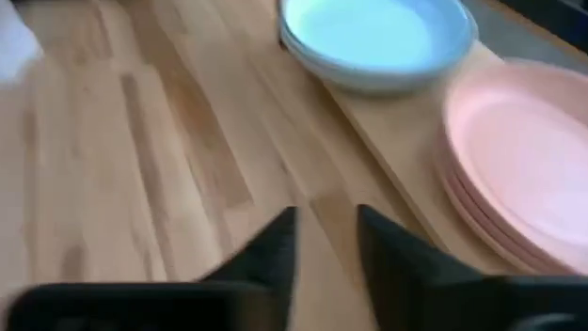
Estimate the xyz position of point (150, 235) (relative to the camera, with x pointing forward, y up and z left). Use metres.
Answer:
(0.262, -0.060, 0.122)

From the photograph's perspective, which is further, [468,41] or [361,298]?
[468,41]

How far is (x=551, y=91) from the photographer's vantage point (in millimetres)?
261

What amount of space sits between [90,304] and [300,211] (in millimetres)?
244

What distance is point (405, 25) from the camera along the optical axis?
329 millimetres

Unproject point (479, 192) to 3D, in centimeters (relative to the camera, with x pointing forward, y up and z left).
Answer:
(18.0, -1.6, -11.1)

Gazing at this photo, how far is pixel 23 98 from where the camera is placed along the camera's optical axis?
0.349 m

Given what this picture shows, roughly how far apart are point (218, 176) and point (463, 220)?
0.700 ft

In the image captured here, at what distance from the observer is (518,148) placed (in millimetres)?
241

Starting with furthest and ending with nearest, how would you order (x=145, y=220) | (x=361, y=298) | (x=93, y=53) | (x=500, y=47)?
(x=500, y=47)
(x=93, y=53)
(x=145, y=220)
(x=361, y=298)

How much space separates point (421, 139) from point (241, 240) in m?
0.179

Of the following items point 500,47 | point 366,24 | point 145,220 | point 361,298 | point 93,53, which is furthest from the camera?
point 500,47

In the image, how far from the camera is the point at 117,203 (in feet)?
0.911

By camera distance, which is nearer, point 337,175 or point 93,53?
point 337,175

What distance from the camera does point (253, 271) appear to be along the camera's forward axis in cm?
6.1

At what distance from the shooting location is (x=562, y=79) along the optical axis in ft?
0.839

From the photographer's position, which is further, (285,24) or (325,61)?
(285,24)

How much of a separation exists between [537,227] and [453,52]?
16.5 centimetres

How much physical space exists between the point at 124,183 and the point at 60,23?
30.5 centimetres

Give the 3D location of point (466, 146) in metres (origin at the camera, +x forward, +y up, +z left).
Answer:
(0.227, 0.015, -0.130)

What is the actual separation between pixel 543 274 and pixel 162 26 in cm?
49.0

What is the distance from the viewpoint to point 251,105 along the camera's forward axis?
347 mm

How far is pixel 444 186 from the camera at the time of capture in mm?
221
